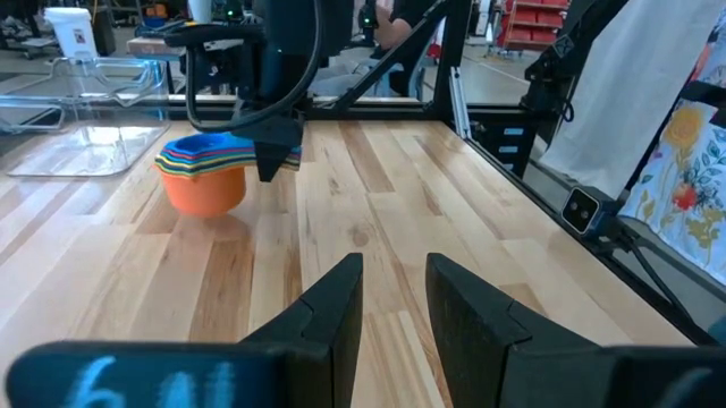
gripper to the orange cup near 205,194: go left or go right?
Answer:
left
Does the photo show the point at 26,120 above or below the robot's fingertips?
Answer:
above
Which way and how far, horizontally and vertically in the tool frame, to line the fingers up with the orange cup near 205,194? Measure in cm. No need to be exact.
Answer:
left 17cm and down 6cm
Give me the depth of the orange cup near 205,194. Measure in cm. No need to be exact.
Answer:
about 37cm
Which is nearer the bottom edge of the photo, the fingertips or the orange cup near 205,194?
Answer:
the fingertips
